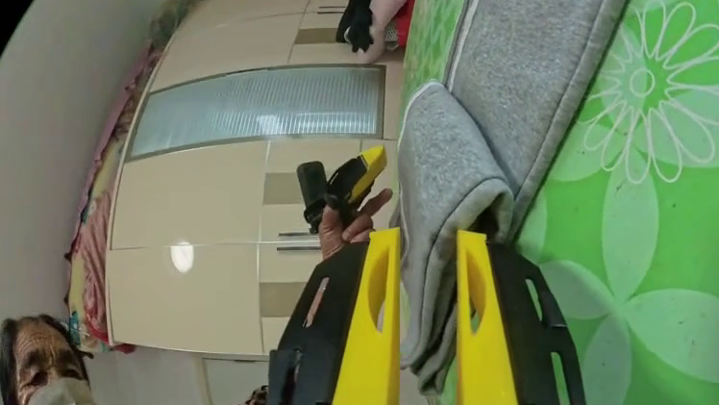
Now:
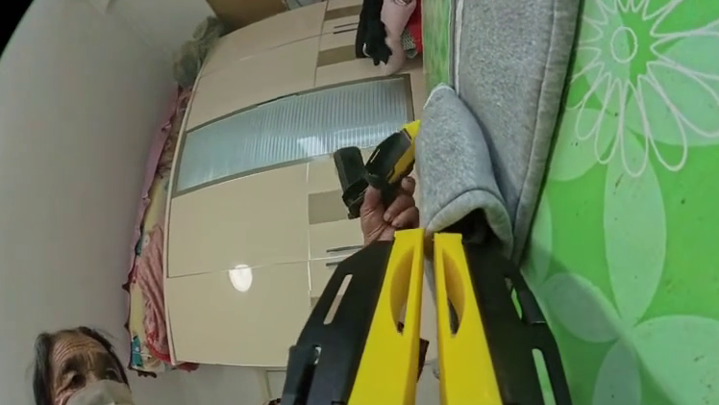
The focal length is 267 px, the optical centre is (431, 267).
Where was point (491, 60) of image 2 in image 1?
[501, 66]
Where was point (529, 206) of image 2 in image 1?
[526, 200]
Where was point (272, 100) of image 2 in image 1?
[243, 72]
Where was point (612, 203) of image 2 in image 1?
[612, 203]
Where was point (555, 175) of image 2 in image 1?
[556, 176]
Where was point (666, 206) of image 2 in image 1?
[660, 207]
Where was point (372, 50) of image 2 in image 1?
[354, 36]
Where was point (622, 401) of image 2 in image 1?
[613, 367]
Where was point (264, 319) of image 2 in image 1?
[207, 302]
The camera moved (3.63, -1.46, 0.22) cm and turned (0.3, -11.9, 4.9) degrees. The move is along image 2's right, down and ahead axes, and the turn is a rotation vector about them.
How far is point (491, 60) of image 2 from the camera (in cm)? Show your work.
Same point in image 1: (501, 66)
Lens distortion: too large to triangulate
Depth by eye ≈ 17.6 cm
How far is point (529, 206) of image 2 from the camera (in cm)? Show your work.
Same point in image 1: (526, 200)
Lens distortion: small
Without the rotation = (526, 200) rotated by (-0.3, 11.9, -4.9) degrees = (587, 184)
Disparity in x = 587 - 529 = 58 px
Pixels from centre = 587 - 431 = 156 px
Depth = (focal length · move right - pixels from centre · move ahead) / disparity = (267 · 3.63 - 156 · 0.22) / 58 = (969.21 - 34.32) / 58 = 934.89 / 58 = 16.1 cm
